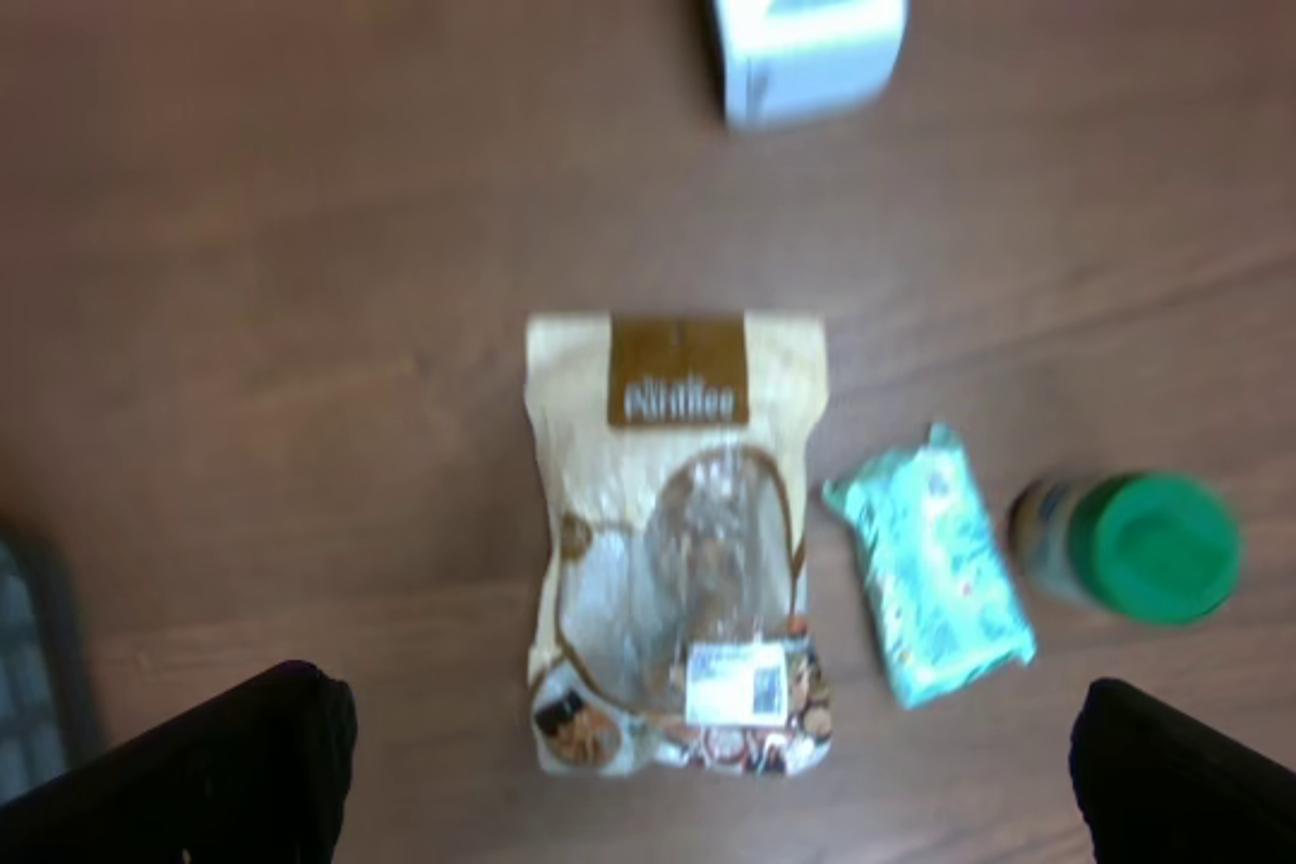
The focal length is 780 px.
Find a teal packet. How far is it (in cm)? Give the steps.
Location: (954, 632)
Edges: (885, 454), (969, 679)
Size in pixels = sqrt((969 - 885)^2 + (679 - 454)^2) = 240 px
True size: about 11.7 cm
Depth = focal length * true size / size in pixels = 780 * 11.7 / 240 = 38.0 cm
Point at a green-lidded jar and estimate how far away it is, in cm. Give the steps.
Location: (1124, 538)
Edges: (1126, 474), (1126, 615)
Size in pixels = 615 - 474 = 141 px
True size: about 6.1 cm
Depth = focal length * true size / size in pixels = 780 * 6.1 / 141 = 33.7 cm
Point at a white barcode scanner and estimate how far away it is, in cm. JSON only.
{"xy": [810, 49], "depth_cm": 36.4}
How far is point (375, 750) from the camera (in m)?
0.40
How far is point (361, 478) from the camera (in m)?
0.40
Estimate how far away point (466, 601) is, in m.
0.40
